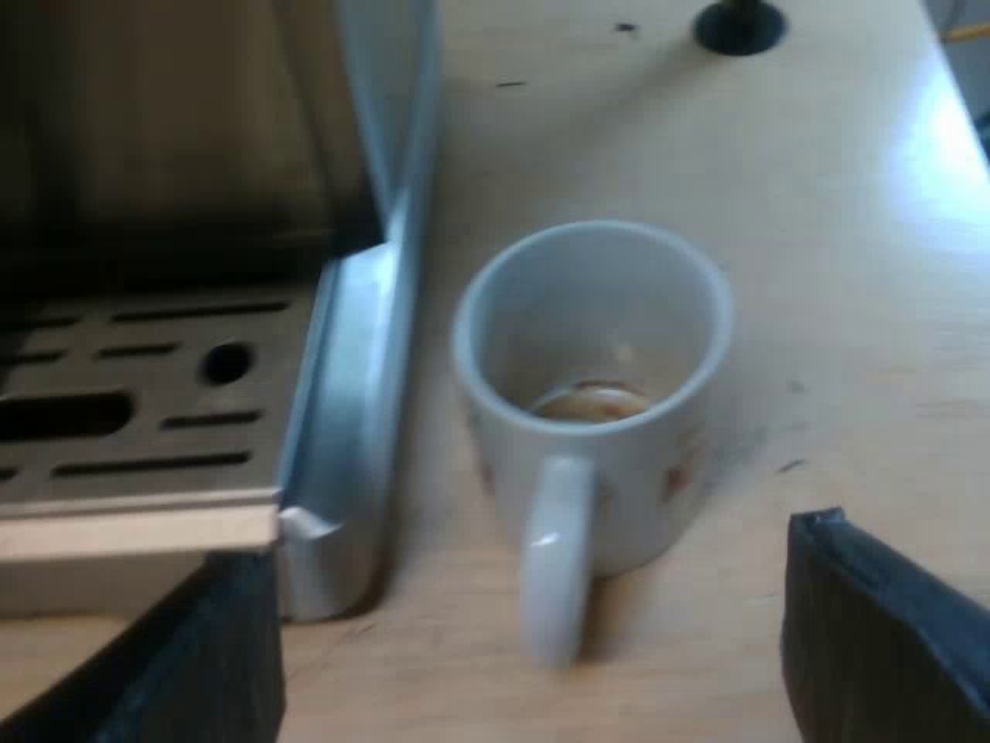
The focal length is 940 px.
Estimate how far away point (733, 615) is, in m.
0.326
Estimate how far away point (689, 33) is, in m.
0.527
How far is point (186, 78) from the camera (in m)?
0.311
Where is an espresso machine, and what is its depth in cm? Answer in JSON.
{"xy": [218, 161], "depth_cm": 33.7}
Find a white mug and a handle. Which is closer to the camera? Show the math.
White mug: pixel (610, 313), depth ≈ 33.1 cm
Handle: pixel (559, 530), depth ≈ 25.9 cm
Comparison: 25.9 < 33.1
Closer: handle
